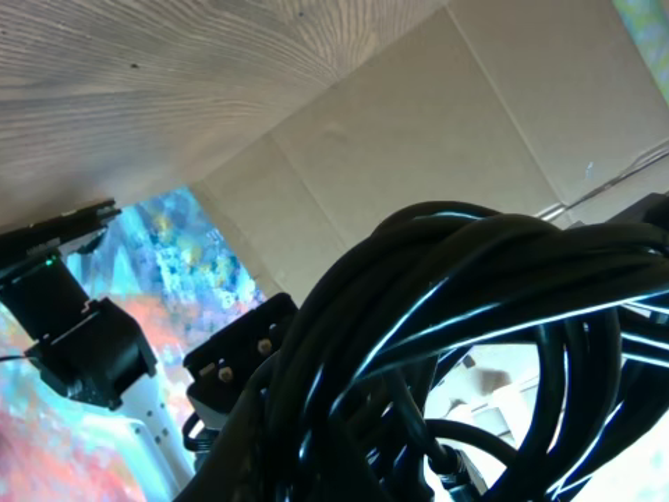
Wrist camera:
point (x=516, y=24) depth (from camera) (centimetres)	80.8
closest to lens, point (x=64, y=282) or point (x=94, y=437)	point (x=64, y=282)
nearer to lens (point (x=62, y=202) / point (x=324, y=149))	point (x=62, y=202)
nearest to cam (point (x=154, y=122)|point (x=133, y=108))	point (x=133, y=108)
